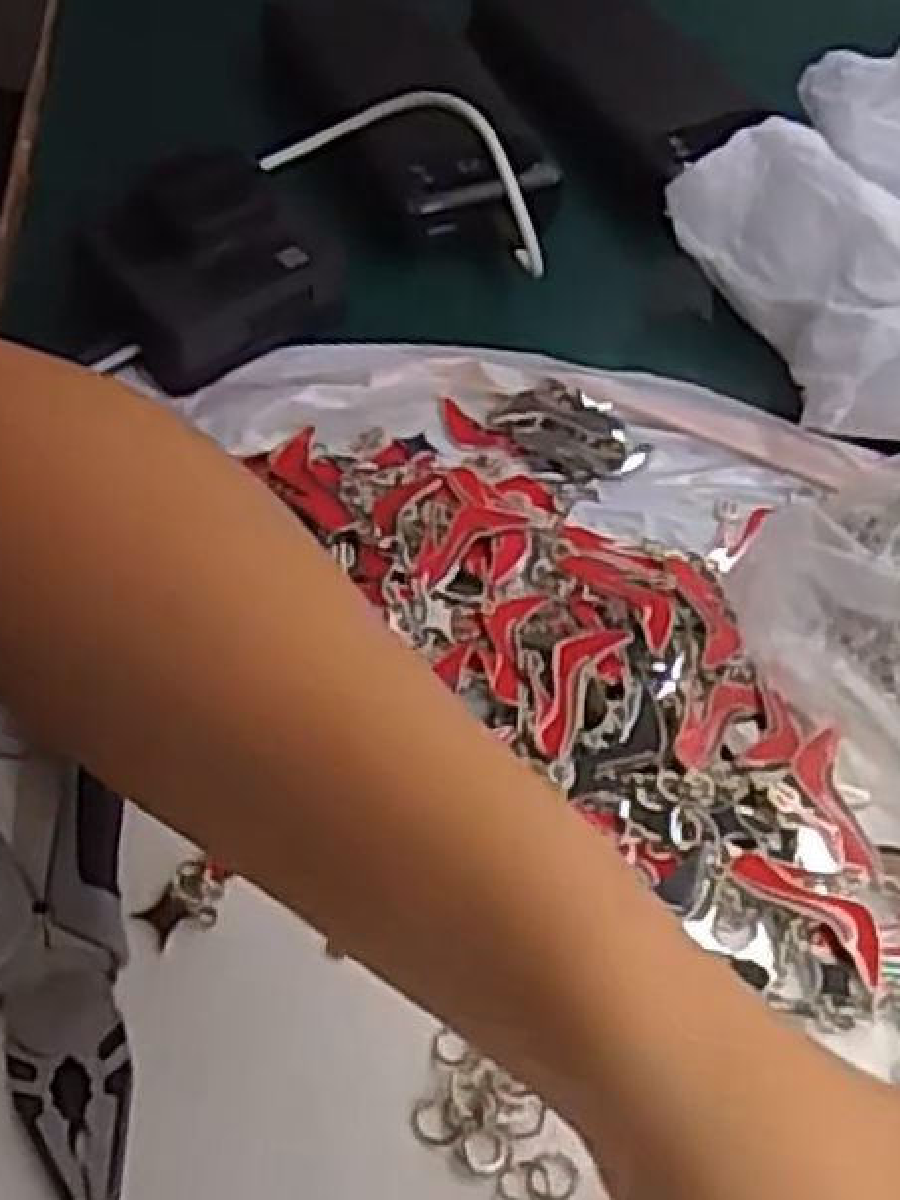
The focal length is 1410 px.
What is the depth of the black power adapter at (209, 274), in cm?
49.4
